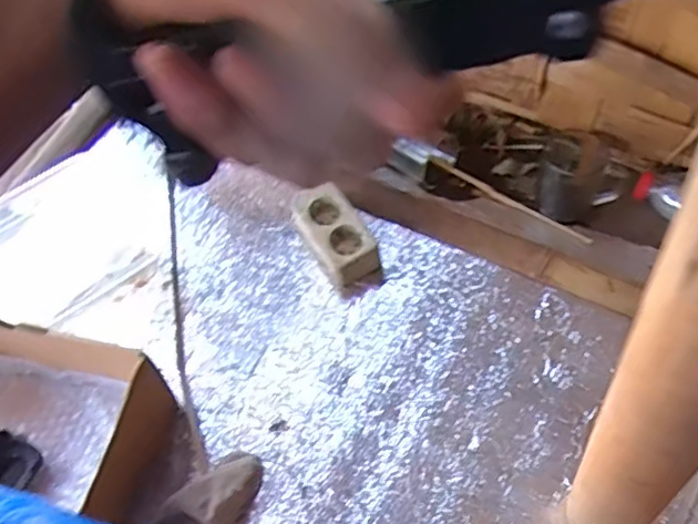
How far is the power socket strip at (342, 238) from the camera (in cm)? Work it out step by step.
Opposite edges: (305, 190), (367, 284)
True size ~ 12.4 cm
Size in the image = sqrt((367 - 305)**2 + (284 - 190)**2) = 113 px
Focal length ~ 650 px
Distance = focal length * true size / size in the image = 650 * 12.4 / 113 = 71.3 cm
